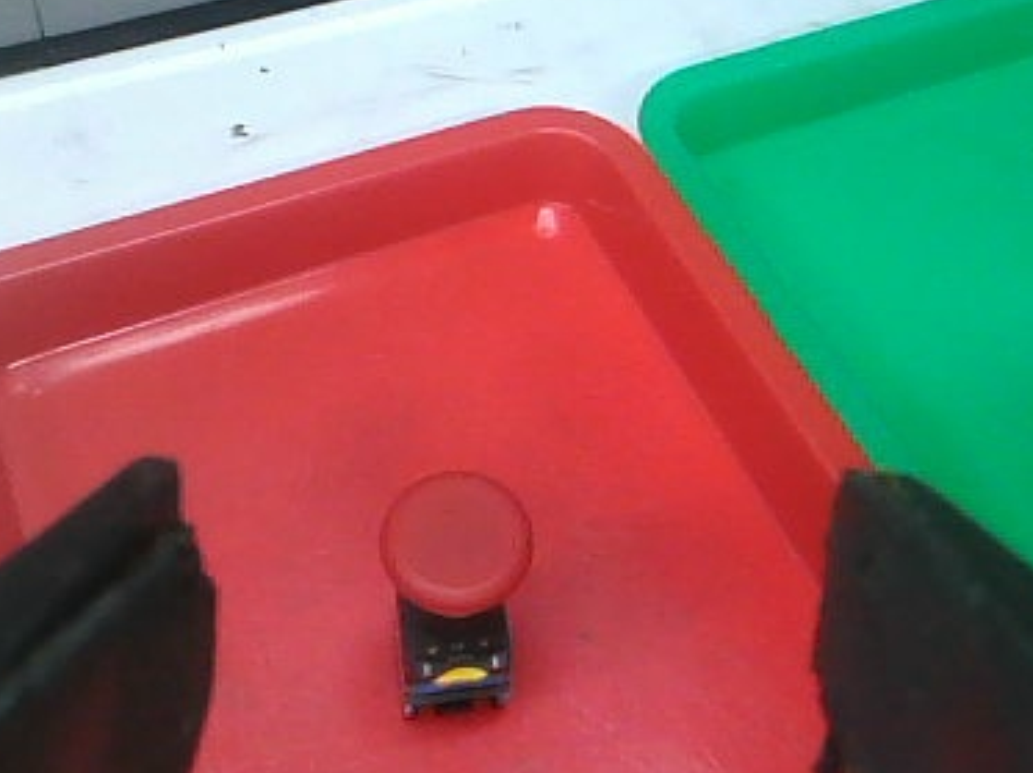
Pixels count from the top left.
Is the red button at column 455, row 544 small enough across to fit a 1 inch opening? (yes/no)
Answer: No
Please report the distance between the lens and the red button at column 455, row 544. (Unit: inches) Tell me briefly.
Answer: Maybe 13.3 inches.
